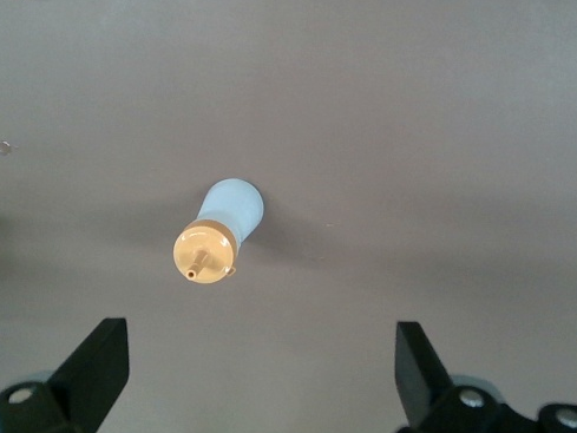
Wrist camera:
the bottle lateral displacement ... 0.050 meters to the left.
